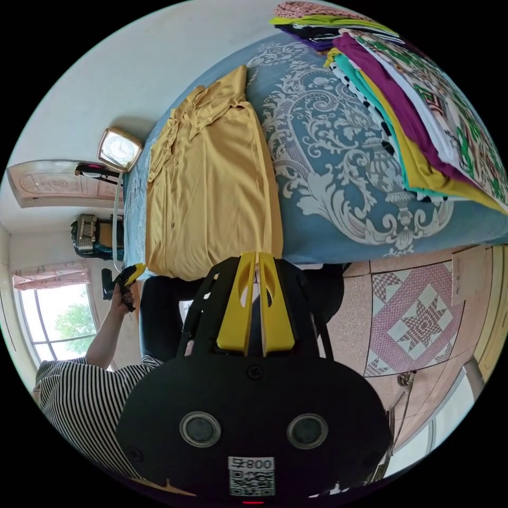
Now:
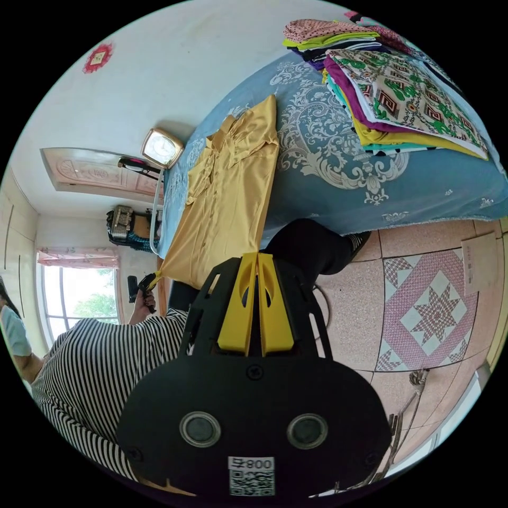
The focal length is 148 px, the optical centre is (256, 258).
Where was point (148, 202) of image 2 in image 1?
[111, 208]
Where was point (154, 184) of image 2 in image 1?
[114, 188]
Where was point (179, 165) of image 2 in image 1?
[137, 169]
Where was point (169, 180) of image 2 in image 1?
[128, 184]
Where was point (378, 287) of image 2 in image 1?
[366, 302]
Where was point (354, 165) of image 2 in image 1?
[387, 211]
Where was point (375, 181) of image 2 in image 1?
[409, 237]
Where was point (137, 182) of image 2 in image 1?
[98, 188]
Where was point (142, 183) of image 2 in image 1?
[102, 188]
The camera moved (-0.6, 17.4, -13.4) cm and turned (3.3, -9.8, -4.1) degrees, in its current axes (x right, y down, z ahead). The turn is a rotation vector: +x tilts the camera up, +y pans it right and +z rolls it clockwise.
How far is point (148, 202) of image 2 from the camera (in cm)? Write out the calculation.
In image 1: (111, 208)
Lens distortion: too large to triangulate
Depth: about 241.1 cm
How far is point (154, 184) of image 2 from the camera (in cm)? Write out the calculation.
In image 1: (114, 188)
Lens distortion: too large to triangulate
Depth: about 198.0 cm
